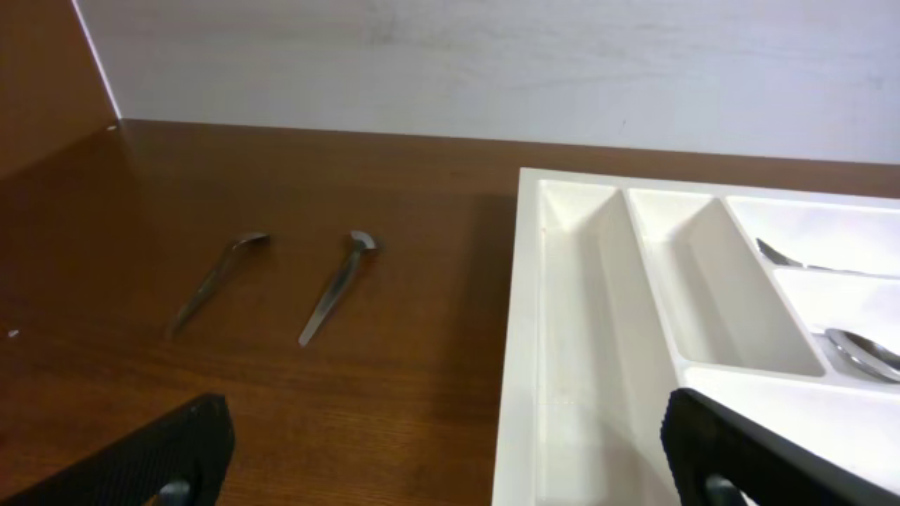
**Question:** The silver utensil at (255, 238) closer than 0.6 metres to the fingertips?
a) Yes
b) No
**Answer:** a

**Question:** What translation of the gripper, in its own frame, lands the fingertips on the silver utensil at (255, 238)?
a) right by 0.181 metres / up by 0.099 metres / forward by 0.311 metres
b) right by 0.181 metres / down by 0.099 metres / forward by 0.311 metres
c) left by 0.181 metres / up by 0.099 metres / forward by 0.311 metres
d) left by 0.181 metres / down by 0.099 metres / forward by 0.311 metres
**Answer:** d

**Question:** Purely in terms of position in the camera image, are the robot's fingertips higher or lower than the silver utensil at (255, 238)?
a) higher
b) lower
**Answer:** b

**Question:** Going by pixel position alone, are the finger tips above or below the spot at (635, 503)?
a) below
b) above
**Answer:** b

